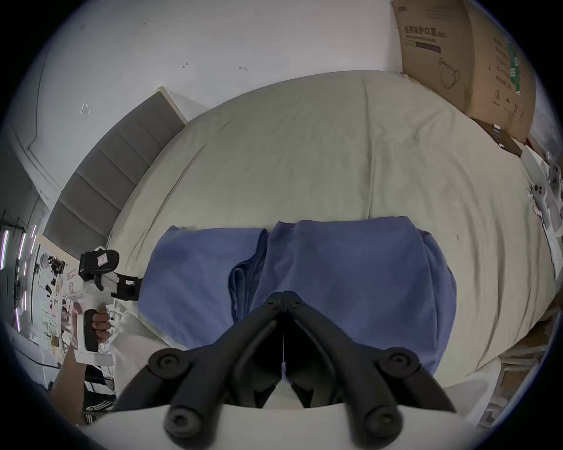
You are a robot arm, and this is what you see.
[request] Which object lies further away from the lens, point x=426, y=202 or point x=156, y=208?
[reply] Point x=156, y=208.
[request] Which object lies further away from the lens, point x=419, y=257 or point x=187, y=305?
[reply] Point x=187, y=305.
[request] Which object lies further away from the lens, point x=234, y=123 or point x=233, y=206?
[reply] Point x=234, y=123.
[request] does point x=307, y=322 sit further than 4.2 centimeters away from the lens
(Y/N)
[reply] Y.
